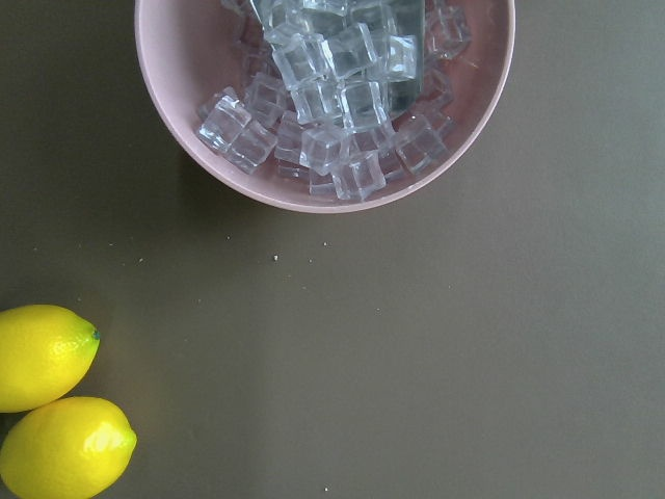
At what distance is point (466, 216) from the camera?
35.5cm

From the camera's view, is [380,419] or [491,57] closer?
[491,57]

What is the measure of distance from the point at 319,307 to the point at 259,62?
17.4cm

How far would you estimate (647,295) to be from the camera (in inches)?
14.08

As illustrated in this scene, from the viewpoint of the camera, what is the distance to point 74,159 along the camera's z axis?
0.35 meters

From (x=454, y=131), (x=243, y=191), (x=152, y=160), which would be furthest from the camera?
(x=152, y=160)

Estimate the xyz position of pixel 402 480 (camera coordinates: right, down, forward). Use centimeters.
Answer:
(5.2, 17.6, 36.2)

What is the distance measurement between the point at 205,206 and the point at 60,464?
188 millimetres

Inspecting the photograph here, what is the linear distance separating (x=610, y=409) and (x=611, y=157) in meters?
0.19

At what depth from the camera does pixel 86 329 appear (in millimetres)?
325

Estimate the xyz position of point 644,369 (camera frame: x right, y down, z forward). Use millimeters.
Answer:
(234, 91, 360)

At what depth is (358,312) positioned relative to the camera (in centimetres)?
35.7

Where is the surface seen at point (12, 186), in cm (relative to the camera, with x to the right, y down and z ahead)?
(-23.5, -4.5, 35.1)

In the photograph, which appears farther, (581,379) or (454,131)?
(581,379)

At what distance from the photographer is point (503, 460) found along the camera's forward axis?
0.36m

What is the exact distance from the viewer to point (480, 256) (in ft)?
1.17

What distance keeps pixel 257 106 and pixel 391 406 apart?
23.4cm

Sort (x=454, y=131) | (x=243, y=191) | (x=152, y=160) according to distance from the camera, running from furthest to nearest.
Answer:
(x=152, y=160) > (x=454, y=131) > (x=243, y=191)

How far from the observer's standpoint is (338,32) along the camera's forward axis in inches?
10.38

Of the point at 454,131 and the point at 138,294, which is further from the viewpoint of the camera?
the point at 138,294

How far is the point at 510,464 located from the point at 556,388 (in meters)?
0.07

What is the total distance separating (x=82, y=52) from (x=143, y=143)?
0.08m

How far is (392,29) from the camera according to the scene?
10.33 inches
